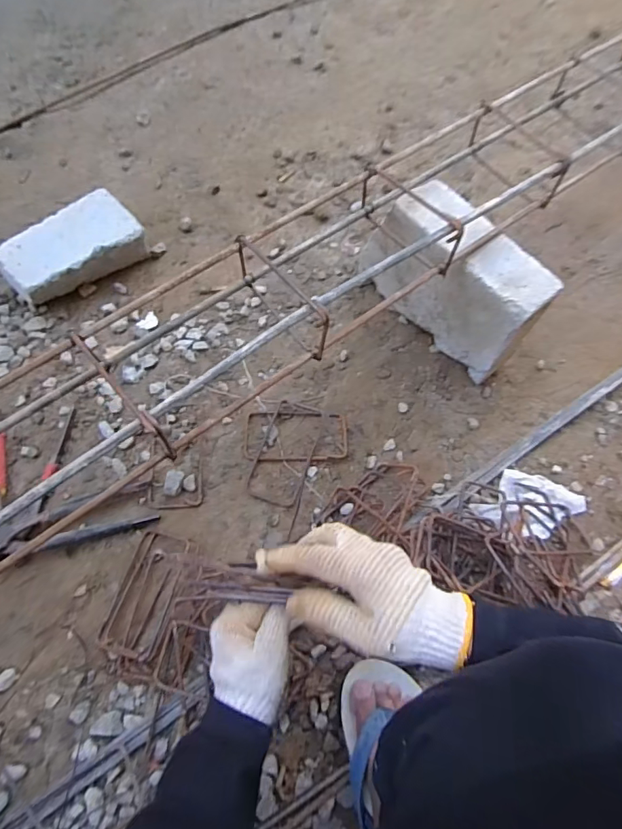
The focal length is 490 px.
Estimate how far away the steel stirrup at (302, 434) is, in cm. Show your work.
Endpoints: (243, 438), (347, 438)
Actual span ≈ 14.9 cm
Span in the image = 347 - 243 = 104 px
Distance = focal length · actual span / span in the image = 490 · 14.9 / 104 = 70.2 cm
